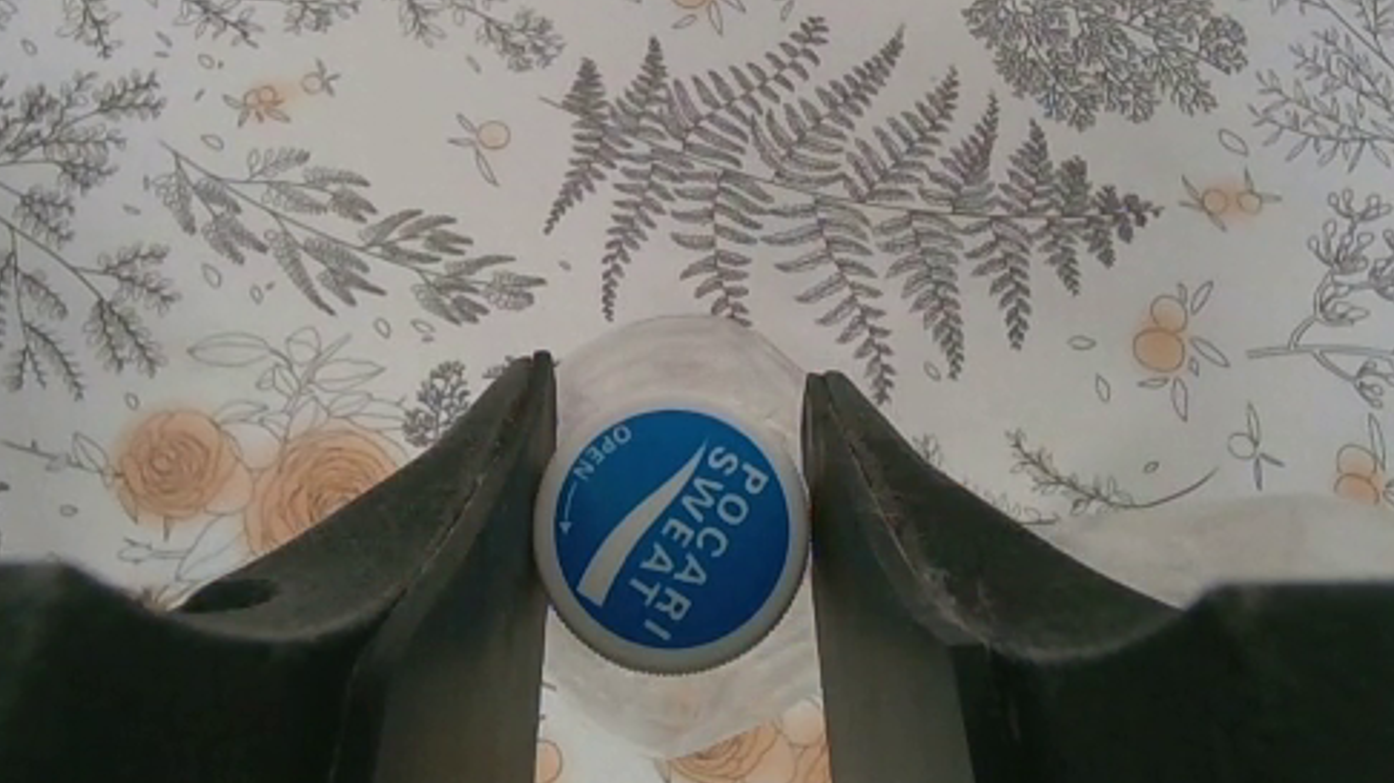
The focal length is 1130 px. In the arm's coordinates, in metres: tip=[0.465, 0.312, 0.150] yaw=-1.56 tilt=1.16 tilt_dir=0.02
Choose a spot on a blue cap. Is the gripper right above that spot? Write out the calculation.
Blue cap: pixel (672, 534)
Spot straight below the gripper: (686, 392)
Gap right in the image: about 0.001 m
Gap up in the image: about -0.019 m
Image right, in the arm's axes = (cos(yaw), sin(yaw)) = (cos(-1.56), sin(-1.56)) = (0.011, -1.000)
Image up, in the arm's axes = (-sin(yaw), cos(yaw)) = (1.000, 0.011)
Move = gap right * image right + gap up * image up = 0.001 * (0.011, -1.000) + (-0.019) * (1.000, 0.011) = (-0.019, -0.001) m
Target = tip + move = (0.465, 0.312) + (-0.019, -0.001) = (0.446, 0.311) m
Distance to move = sqrt((-0.019)^2 + (-0.001)^2) = 0.019 m
Lined up (within 0.02 m)? 0.019 < 0.02, so yes
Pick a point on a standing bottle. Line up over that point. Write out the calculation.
Standing bottle: pixel (638, 706)
Spot straight below the gripper: (686, 392)
Gap right in the image: about -0.016 m
Gap up in the image: about -0.052 m
Image right, in the arm's axes = (cos(yaw), sin(yaw)) = (cos(-1.56), sin(-1.56)) = (0.011, -1.000)
Image up, in the arm's axes = (-sin(yaw), cos(yaw)) = (1.000, 0.011)
Move = gap right * image right + gap up * image up = -0.016 * (0.011, -1.000) + (-0.052) * (1.000, 0.011) = (-0.052, 0.015) m
Target = tip + move = (0.465, 0.312) + (-0.052, 0.015) = (0.413, 0.327) m
Distance to move = sqrt((-0.052)^2 + 0.015^2) = 0.054 m
Lined up already (within 0.02 m)? 0.054 >= 0.02, so no
